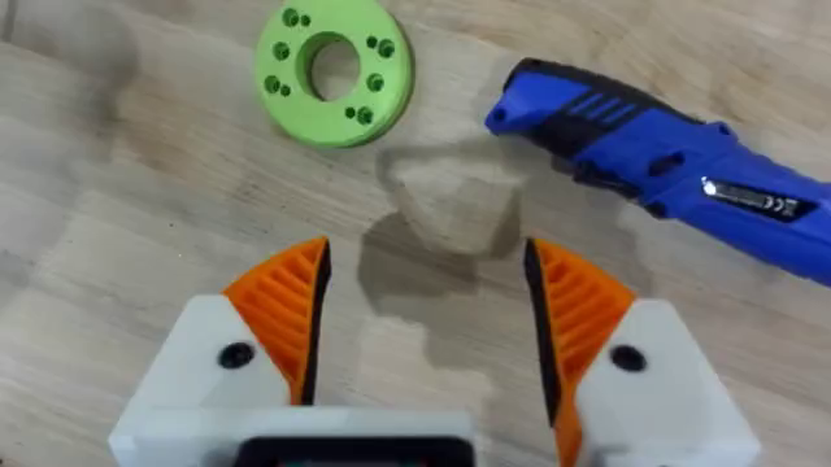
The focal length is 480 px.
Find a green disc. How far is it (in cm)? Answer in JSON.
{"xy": [342, 122], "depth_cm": 26.9}
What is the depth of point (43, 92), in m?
0.314
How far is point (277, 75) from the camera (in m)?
0.271
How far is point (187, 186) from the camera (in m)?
0.308
